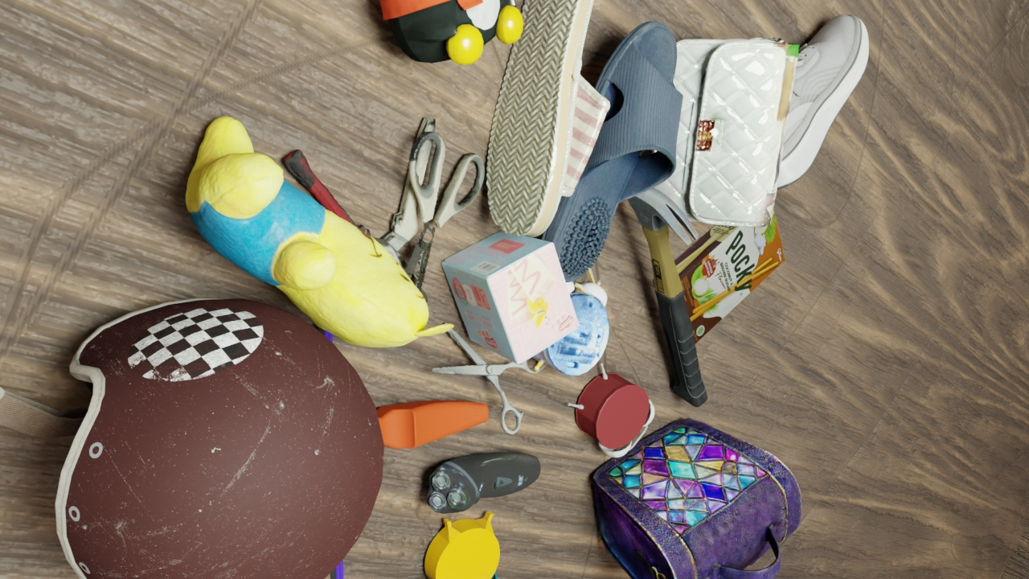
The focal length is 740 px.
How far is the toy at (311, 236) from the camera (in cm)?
56.3
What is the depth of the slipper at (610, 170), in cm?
71.2
